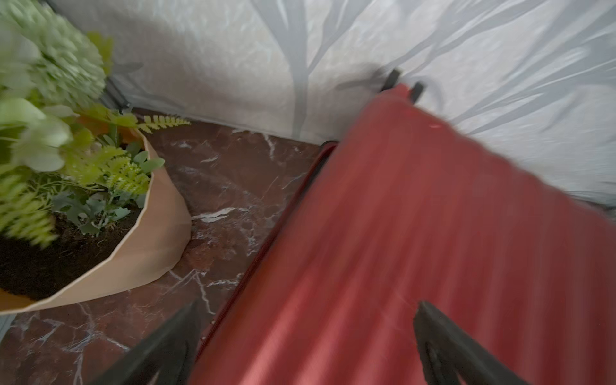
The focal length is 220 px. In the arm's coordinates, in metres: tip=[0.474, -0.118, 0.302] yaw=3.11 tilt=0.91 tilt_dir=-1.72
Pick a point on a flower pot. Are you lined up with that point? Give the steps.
Flower pot: pixel (146, 254)
Going straight down, the gripper lands at: (282, 302)
Error right in the picture: about -0.153 m
Error up in the picture: about 0.046 m
Picture right, in the arm's axes = (cos(yaw), sin(yaw)) = (cos(3.11), sin(3.11)) = (-1.000, 0.032)
Picture up, in the arm's axes = (-sin(yaw), cos(yaw)) = (-0.032, -1.000)
Move = error right * picture right + error up * picture up = -0.153 * (-1.000, 0.032) + 0.046 * (-0.032, -1.000) = (0.152, -0.051) m
New position = tip + move = (0.474, -0.118) + (0.152, -0.051) = (0.626, -0.169) m
Distance to move = sqrt(0.152^2 + (-0.051)^2) = 0.160 m
Lined up (within 0.02 m)? 0.160 >= 0.02, so no
